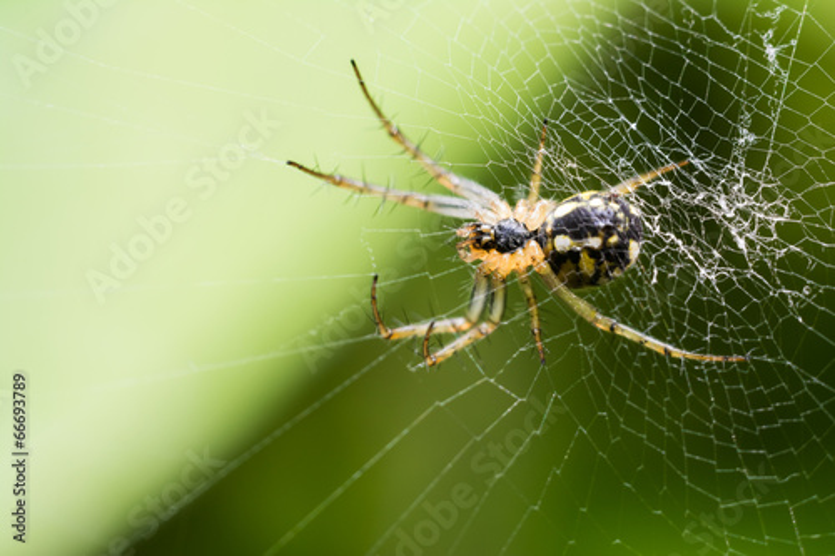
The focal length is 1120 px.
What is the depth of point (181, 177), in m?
0.029
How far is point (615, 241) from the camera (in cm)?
3.2
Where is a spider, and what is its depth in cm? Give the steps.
Pixel: (521, 247)
Edges: (288, 161), (745, 358)
Apparent size = √((745 − 288)² + (358 − 161)²) = 498 px
Physical size ≈ 1.5 cm
Depth = focal length × physical size / apparent size = 1120 × 1.5 / 498 = 3.4 cm
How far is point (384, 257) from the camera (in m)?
0.031
